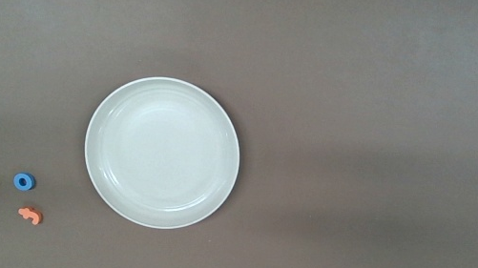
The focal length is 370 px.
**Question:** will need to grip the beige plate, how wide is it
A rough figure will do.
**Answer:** 20 cm

